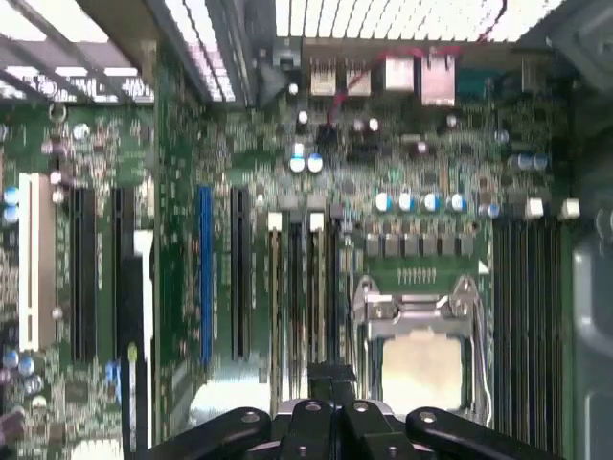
How far back from the lens is the socket located at (416, 346)? About 201 millimeters.
Please report the distance between the lens and the spot at pixel (96, 103). About 196 millimeters.
Check which of the spot at pixel (190, 302) and the spot at pixel (385, 425) is farther from the camera. The spot at pixel (190, 302).
